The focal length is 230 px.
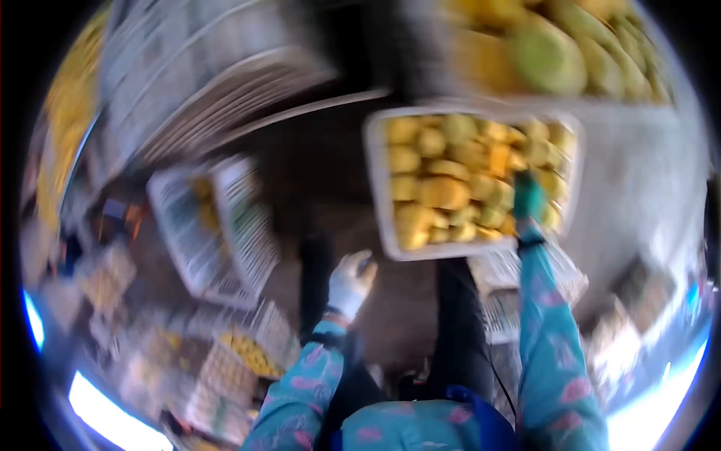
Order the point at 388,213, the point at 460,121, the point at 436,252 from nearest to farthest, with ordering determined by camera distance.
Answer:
the point at 460,121 < the point at 388,213 < the point at 436,252

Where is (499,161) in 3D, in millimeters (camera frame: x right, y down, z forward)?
(282, -154, 432)

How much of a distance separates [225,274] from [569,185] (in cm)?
127.1

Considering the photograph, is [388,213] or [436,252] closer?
[388,213]

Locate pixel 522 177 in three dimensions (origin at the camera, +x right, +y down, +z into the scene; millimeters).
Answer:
(289, -104, 363)

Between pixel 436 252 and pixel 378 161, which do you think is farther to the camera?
pixel 436 252

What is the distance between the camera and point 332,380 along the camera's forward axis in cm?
33.3

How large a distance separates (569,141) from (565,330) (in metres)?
0.451

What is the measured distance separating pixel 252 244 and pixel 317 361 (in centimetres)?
53.1

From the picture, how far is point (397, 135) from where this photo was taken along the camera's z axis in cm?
42.8

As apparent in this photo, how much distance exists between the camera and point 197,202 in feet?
2.351

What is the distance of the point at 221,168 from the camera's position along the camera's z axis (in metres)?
0.532

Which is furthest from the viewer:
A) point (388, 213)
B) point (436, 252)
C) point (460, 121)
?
point (436, 252)

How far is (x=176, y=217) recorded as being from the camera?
644 mm

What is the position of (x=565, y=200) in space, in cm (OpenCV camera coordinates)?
(53.1, -8.4, 45.8)

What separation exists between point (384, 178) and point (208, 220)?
773 mm

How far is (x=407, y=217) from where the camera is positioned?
0.523 metres

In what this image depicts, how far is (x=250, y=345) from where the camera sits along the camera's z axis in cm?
95.4

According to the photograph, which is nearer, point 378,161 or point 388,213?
point 378,161

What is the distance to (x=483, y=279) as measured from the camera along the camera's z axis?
25.91 inches

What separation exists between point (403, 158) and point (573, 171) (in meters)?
0.465

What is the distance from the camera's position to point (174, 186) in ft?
1.978

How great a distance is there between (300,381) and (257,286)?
21.75 inches
